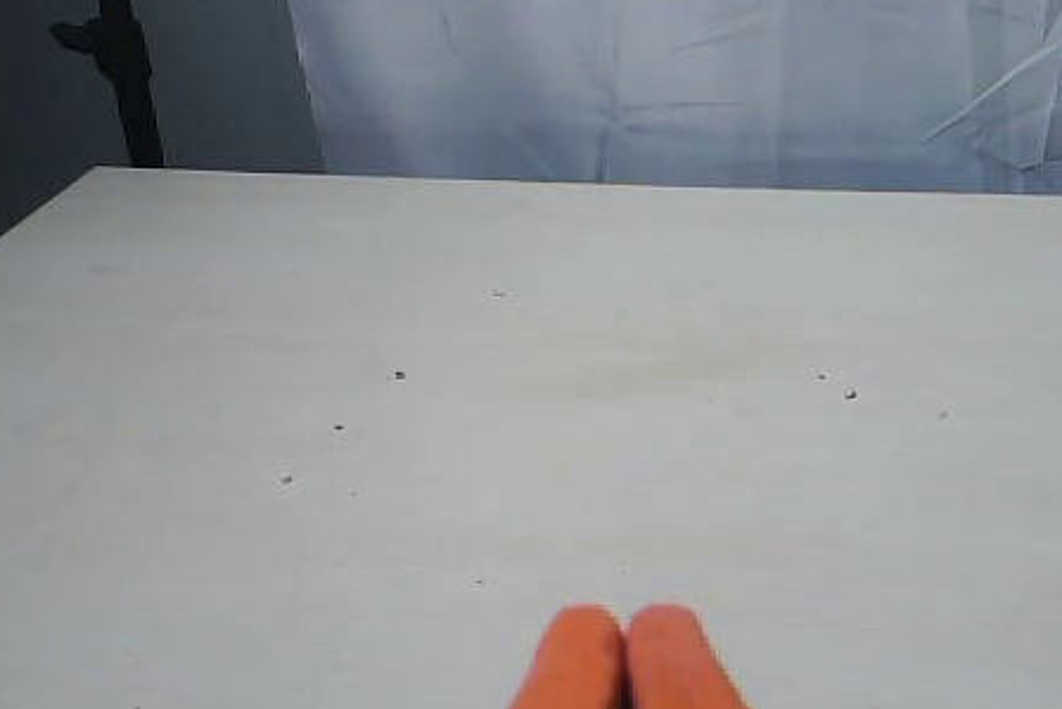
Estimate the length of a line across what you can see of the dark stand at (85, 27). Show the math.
True span ≈ 4.8 cm
Opposite edges: (54, 35), (134, 15)
Apparent span = √((134 - 54)² + (35 - 15)²) = 82 px
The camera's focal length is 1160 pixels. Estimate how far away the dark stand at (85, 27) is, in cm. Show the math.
Distance = focal length · true span / apparent span = 1160 · 4.8 / 82 = 67.9 cm
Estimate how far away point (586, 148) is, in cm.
72.8
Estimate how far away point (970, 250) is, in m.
0.607
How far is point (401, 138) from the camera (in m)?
0.745
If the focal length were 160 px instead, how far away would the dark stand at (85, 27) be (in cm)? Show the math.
Distance = focal length · true span / apparent span = 160 · 4.8 / 82 = 9.4 cm
